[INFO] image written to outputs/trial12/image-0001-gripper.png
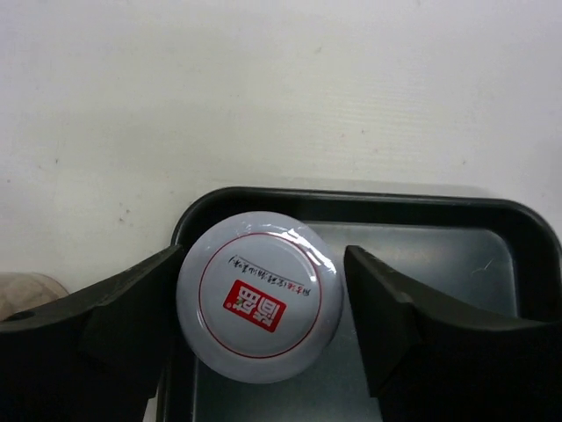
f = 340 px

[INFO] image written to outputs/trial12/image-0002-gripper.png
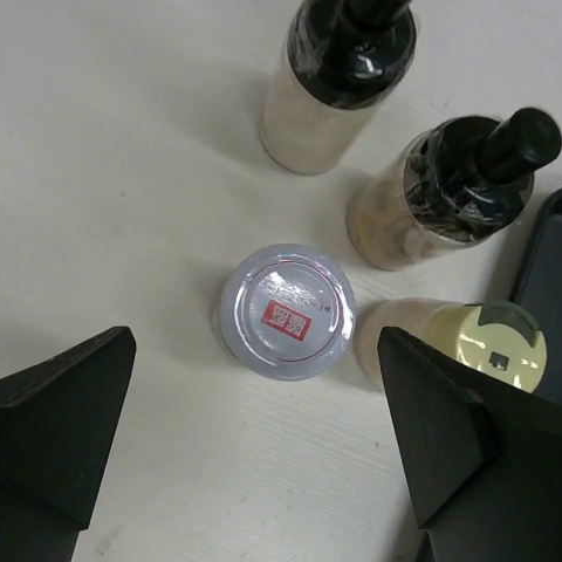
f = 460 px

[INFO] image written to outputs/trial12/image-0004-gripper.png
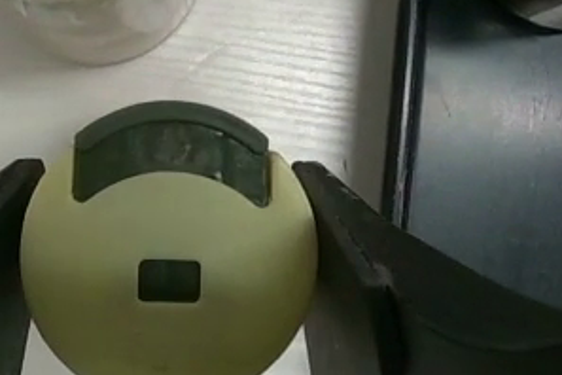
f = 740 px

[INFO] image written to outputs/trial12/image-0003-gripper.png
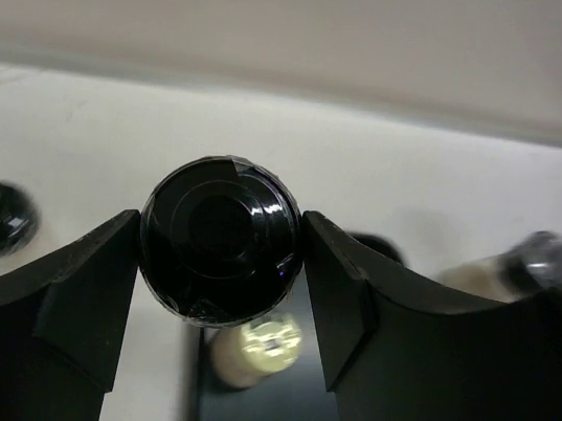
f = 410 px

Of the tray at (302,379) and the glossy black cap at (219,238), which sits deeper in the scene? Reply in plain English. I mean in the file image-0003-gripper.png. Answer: The tray sits farther back.
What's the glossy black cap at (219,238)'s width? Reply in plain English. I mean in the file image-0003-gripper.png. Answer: About 52 millimeters, judging by the image.
